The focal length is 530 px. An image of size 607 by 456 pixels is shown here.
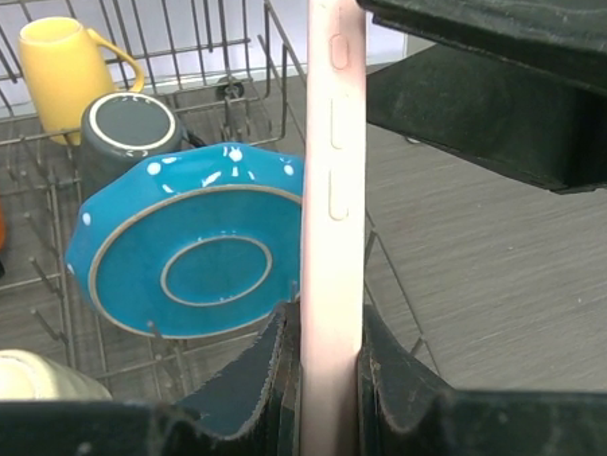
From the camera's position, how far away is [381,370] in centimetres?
9.2

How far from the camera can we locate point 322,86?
0.105m

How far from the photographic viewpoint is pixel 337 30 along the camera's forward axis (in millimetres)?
107

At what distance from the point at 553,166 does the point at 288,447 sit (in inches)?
5.41

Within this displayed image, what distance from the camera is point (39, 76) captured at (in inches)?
20.18

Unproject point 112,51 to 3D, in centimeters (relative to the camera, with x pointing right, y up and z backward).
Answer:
(-19.6, 18.1, -56.3)

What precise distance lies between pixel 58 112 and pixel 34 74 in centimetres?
3.9

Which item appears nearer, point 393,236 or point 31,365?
point 31,365

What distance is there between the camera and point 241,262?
0.388 metres

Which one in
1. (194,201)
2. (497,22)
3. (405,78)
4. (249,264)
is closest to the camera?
(497,22)

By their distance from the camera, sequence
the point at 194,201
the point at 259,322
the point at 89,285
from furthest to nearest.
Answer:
1. the point at 259,322
2. the point at 89,285
3. the point at 194,201

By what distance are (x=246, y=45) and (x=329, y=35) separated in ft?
1.861

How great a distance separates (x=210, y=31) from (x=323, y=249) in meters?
0.566

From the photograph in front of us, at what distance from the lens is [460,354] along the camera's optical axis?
0.505m

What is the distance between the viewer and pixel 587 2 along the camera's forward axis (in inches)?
3.26

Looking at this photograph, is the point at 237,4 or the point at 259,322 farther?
the point at 237,4

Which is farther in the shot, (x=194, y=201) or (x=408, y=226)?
(x=408, y=226)

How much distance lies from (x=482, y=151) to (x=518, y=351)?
39.8cm

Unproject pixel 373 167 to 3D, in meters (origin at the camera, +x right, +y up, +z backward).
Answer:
(0.085, 0.073, -0.637)

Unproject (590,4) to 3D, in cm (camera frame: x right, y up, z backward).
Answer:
(4.6, 3.6, -8.3)

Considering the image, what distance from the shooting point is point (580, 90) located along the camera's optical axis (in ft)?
0.558

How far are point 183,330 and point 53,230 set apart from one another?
21.5 centimetres

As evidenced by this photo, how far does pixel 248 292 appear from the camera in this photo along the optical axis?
415 mm
